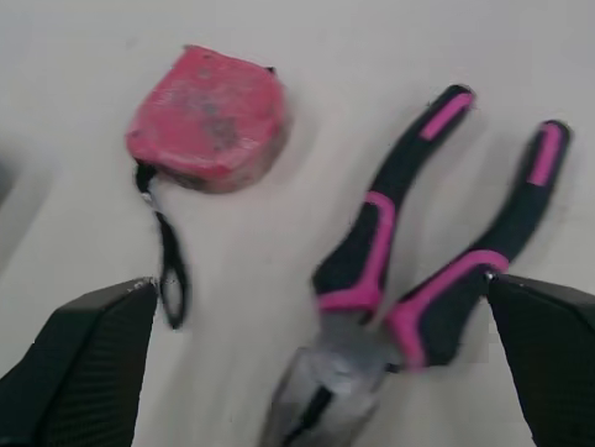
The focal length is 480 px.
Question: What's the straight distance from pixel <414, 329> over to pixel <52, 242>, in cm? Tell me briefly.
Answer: The vector from pixel <414, 329> to pixel <52, 242> has a length of 13.3 cm.

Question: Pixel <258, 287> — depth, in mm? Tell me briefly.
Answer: In camera coordinates, pixel <258, 287> has a depth of 164 mm.

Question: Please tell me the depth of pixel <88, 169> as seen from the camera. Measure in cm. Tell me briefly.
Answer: From where the picture was taken, pixel <88, 169> is about 19.7 cm away.

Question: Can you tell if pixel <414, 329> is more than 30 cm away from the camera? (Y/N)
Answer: N

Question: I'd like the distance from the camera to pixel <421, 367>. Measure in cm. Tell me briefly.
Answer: The camera is separated from pixel <421, 367> by 14.1 cm.

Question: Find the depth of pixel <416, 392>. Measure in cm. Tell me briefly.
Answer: Pixel <416, 392> lies at roughly 14.1 cm from the camera.

